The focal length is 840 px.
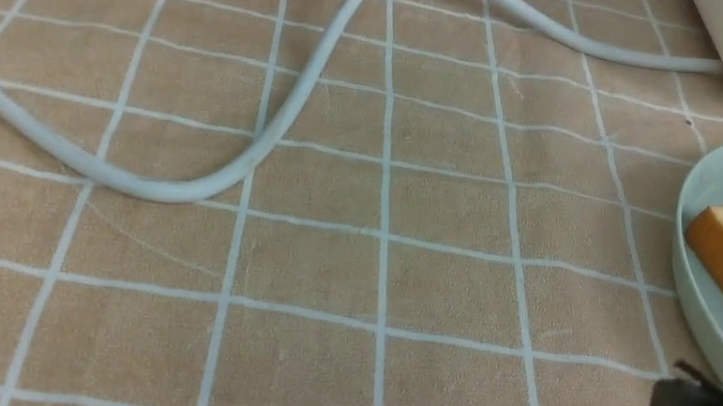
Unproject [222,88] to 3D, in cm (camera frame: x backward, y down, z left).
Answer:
(-31.7, -4.2, 5.1)

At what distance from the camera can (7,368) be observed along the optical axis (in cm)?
21.5

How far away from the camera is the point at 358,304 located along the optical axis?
0.862ft

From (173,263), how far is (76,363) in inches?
1.71

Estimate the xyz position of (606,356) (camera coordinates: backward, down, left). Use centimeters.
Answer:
(-27.5, 5.1, -8.0)

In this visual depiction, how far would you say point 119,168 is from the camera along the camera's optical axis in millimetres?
270

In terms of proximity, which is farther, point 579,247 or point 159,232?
point 579,247

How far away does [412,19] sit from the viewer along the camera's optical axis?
0.39 metres

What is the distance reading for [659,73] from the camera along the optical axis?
42.2 centimetres

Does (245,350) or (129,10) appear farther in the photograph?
(129,10)

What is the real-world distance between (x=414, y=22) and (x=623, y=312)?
17.2 centimetres

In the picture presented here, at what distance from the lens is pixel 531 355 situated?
0.27 meters

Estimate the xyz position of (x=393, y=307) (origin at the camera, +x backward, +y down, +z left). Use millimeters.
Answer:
(-266, 33, -10)

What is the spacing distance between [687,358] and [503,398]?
0.241ft

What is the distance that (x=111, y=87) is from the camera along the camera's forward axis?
298 millimetres

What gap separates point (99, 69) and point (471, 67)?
0.530 feet

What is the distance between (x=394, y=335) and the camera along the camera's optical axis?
259mm

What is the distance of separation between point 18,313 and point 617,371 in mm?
181

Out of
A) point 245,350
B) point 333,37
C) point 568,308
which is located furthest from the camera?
point 333,37

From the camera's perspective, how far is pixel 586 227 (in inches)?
12.57

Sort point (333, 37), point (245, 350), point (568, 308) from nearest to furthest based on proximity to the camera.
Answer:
point (245, 350), point (568, 308), point (333, 37)

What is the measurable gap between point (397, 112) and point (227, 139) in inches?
2.94

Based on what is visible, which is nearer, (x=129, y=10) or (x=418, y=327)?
(x=418, y=327)
